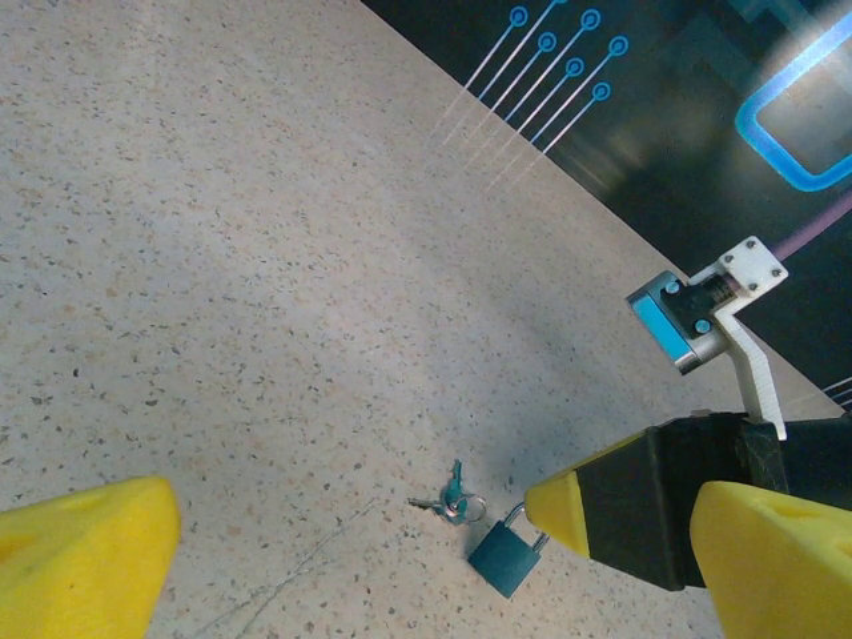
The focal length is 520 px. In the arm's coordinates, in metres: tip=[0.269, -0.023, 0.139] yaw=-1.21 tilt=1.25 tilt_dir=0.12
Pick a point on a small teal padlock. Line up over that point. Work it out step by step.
Small teal padlock: at (506, 557)
Spot straight below the gripper: (213, 620)
Offset right in the image ≈ 0.121 m
Offset up in the image ≈ 0.038 m
Image right, in the arm's axes = (cos(yaw), sin(yaw)) = (cos(-1.21), sin(-1.21)) = (0.353, -0.936)
Image up, in the arm's axes = (-sin(yaw), cos(yaw)) = (0.936, 0.353)
Move = offset right * image right + offset up * image up = 0.121 * (0.353, -0.936) + 0.038 * (0.936, 0.353) = (0.078, -0.100) m
Goal = tip + move = (0.269, -0.023) + (0.078, -0.100) = (0.347, -0.123) m
Distance to move = sqrt(0.078^2 + (-0.100)^2) = 0.127 m
Lined up before moving (within 0.02 m)? 0.127 >= 0.02, so no
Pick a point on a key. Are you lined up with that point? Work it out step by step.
Key: at (457, 503)
Spot straight below the gripper: (213, 620)
Offset right in the image ≈ 0.103 m
Offset up in the image ≈ 0.063 m
Image right, in the arm's axes = (cos(yaw), sin(yaw)) = (cos(-1.21), sin(-1.21)) = (0.353, -0.936)
Image up, in the arm's axes = (-sin(yaw), cos(yaw)) = (0.936, 0.353)
Move = offset right * image right + offset up * image up = 0.103 * (0.353, -0.936) + 0.063 * (0.936, 0.353) = (0.095, -0.074) m
Goal = tip + move = (0.269, -0.023) + (0.095, -0.074) = (0.364, -0.097) m
Distance to move = sqrt(0.095^2 + (-0.074)^2) = 0.120 m
Lined up (within 0.02 m)? 0.120 >= 0.02, so no
